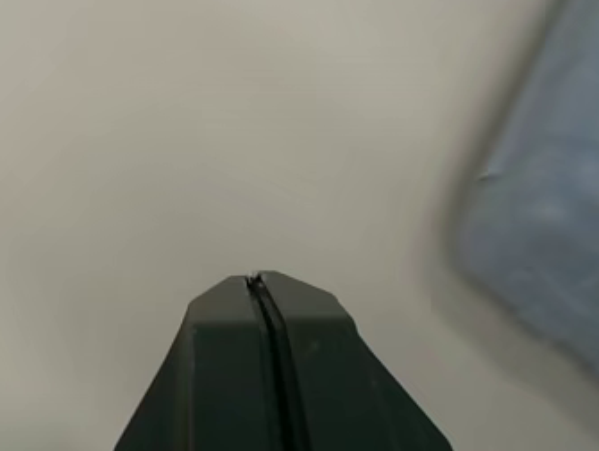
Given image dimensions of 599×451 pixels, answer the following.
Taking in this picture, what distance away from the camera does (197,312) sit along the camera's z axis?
79 millimetres

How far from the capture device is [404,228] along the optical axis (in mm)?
197

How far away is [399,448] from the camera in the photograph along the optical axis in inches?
2.50

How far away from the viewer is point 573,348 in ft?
0.629

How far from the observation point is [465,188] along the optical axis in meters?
0.208

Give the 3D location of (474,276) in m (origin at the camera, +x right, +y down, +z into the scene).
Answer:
(0.045, 0.014, 0.191)

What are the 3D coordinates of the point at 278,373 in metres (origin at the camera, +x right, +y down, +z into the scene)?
(-0.002, 0.014, 0.069)

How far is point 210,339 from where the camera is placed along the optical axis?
0.071m

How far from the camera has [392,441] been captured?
64 mm

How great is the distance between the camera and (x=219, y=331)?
2.84 inches

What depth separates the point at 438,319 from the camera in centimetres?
18.9

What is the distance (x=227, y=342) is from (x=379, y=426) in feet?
0.055

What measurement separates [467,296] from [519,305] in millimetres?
13

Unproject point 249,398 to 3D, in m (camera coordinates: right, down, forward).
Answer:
(-0.005, 0.016, 0.064)
